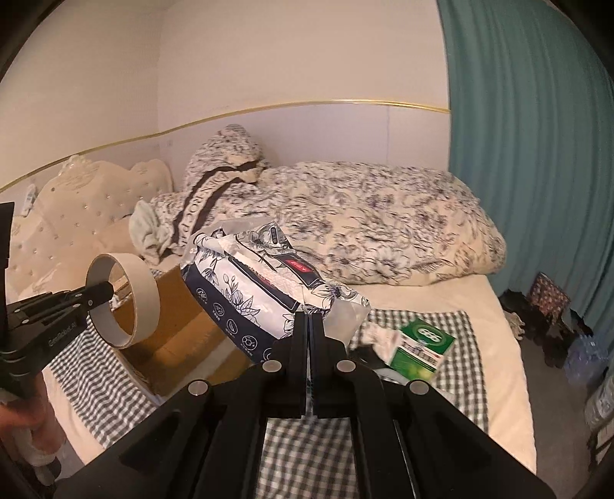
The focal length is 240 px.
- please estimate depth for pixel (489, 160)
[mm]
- From the viewpoint of this photo, pixel (489, 160) is 934 mm away.
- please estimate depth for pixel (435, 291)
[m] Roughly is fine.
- The camera is separated from pixel (435, 291) by 0.58 m.
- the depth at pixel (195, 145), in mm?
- The distance between the lens and pixel (195, 145) is 1463 mm.
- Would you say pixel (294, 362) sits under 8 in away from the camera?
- Yes
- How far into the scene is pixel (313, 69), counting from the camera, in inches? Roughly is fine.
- Along the camera's viewing axis, pixel (313, 69) is 39 in out.
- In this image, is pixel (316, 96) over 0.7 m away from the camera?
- Yes
